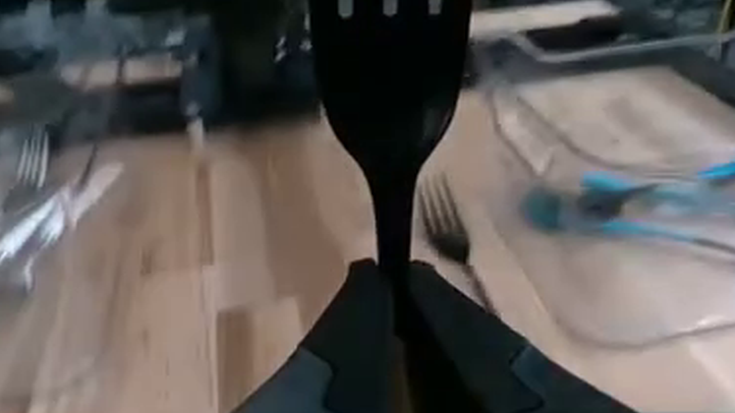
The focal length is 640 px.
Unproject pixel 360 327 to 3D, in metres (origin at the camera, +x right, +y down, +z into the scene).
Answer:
(-0.001, 0.015, 0.080)

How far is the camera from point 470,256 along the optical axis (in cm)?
37.4

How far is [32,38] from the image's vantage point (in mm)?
463

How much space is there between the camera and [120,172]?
469 millimetres

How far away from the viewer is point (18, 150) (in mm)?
480

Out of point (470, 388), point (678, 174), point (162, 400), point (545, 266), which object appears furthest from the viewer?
point (678, 174)

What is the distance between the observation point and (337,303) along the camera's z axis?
8.9 cm

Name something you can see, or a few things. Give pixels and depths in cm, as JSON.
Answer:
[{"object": "dark steel fork", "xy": [392, 77], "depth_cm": 9.9}]

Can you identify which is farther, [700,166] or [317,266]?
[700,166]

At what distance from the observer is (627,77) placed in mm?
560

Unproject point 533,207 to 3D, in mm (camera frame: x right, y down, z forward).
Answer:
(104, 0, 409)

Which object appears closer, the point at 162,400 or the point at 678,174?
the point at 162,400

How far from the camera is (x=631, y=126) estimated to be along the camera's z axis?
19.41 inches

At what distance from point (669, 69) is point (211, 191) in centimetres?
41.2

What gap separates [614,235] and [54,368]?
0.32m

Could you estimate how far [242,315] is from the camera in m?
0.34

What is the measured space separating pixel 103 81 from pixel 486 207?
13.47 inches

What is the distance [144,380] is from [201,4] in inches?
11.73
